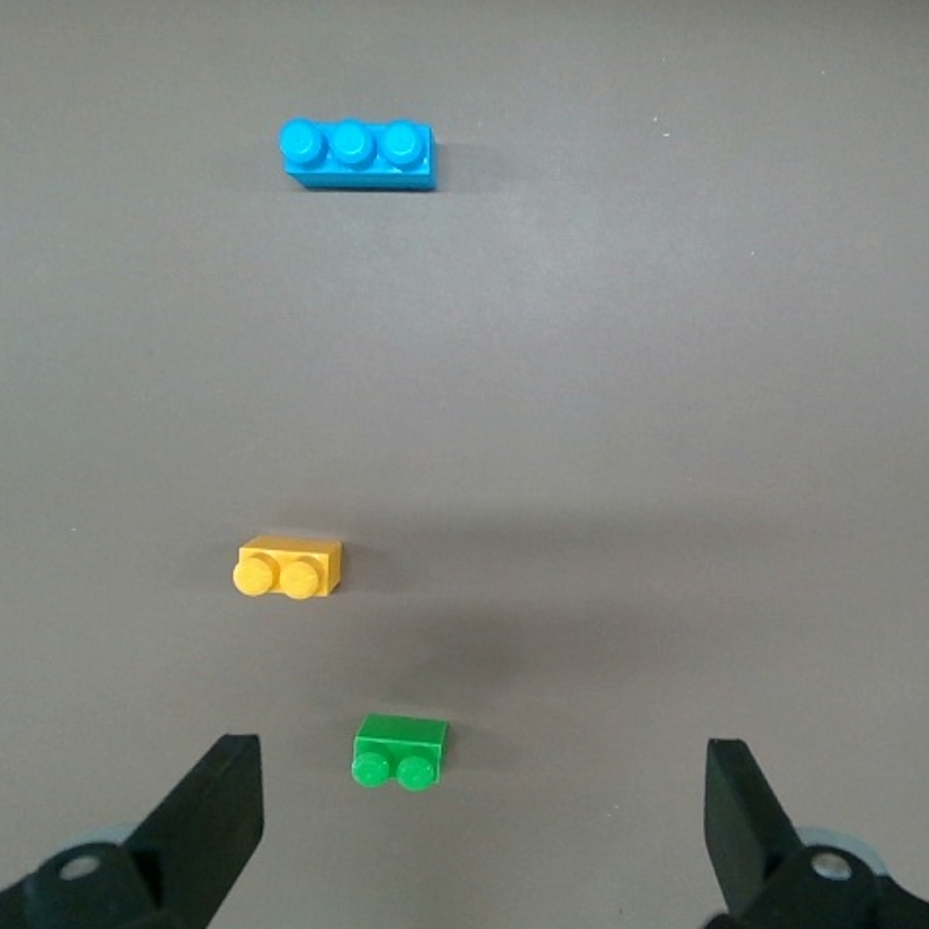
- If you measured the block at column 327, row 156 with a tape, what would you get along its longest side?
(a) 9.4 cm (b) 4.9 cm (c) 1.3 cm (d) 2.6 cm
- a
- What gripper opening do I need for the green brick at column 397, row 745?
(a) 6.5 cm (b) 9.4 cm (c) 3.1 cm (d) 4.4 cm
- a
